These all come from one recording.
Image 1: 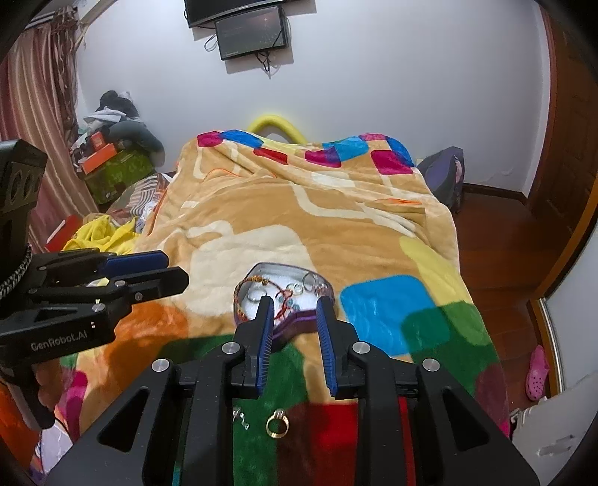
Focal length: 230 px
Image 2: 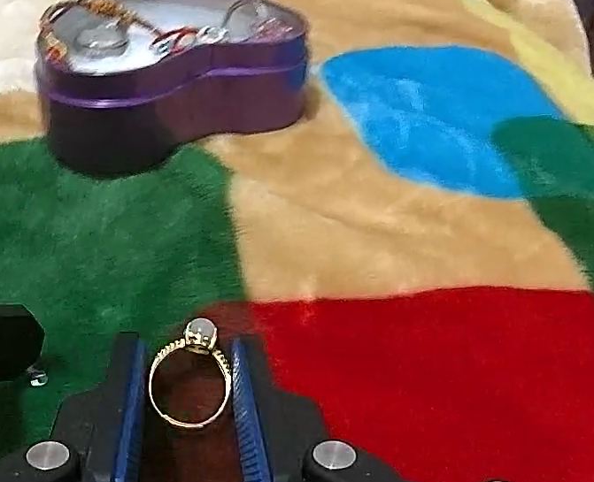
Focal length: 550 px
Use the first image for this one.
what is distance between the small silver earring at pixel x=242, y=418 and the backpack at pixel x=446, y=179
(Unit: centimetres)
138.7 centimeters

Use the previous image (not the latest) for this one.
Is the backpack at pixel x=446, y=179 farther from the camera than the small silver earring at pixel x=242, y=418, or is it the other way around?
the backpack

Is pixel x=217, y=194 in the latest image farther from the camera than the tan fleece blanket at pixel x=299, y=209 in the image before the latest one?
no

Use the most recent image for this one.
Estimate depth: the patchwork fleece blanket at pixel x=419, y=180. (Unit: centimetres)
17.7 centimeters

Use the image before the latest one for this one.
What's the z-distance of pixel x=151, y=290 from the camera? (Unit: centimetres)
11.7 centimeters

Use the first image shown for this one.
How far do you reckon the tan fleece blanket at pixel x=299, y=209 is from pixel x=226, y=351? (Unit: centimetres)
30.5 centimeters

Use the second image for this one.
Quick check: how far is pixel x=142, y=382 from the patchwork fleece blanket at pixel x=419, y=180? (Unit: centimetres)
11.5 centimeters

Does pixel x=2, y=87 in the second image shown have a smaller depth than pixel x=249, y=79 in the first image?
yes

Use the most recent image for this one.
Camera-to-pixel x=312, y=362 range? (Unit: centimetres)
13.0 centimeters

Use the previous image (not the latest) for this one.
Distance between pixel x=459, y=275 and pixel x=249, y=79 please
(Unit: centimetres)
144.4 centimeters

